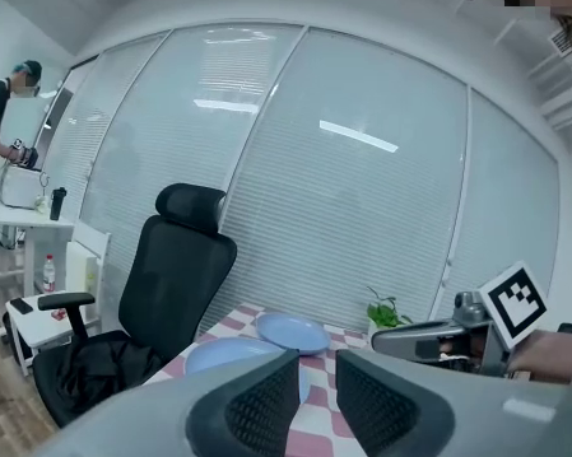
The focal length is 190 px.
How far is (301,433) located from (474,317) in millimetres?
315

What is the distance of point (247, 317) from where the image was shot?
2.146ft

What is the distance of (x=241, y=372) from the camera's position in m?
0.074

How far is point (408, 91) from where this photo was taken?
33.64 inches

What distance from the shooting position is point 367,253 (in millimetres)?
800

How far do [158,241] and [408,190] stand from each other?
3.786 ft

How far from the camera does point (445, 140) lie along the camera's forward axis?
79.8cm

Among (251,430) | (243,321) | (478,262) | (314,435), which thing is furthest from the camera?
(478,262)

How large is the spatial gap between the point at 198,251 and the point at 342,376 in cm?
74.4

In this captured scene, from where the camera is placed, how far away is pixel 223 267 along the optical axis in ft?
2.237

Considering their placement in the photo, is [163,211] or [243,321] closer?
[243,321]

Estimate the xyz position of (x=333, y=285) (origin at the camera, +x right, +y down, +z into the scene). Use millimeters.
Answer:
(206, 253, 803)

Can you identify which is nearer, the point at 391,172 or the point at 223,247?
the point at 223,247

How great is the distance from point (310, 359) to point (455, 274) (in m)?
0.836

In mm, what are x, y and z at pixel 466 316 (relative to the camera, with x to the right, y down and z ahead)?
(180, 84, 128)

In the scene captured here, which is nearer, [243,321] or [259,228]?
[243,321]

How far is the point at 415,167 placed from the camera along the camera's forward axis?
807 millimetres

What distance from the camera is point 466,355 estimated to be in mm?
110

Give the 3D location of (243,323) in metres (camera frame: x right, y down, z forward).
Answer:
(-0.149, 0.314, 0.596)

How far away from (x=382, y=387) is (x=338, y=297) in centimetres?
80.0

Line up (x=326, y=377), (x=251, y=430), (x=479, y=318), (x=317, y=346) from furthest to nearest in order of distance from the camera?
(x=317, y=346), (x=326, y=377), (x=479, y=318), (x=251, y=430)

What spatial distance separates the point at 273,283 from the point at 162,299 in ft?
1.526

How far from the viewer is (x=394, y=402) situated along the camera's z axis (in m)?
0.047
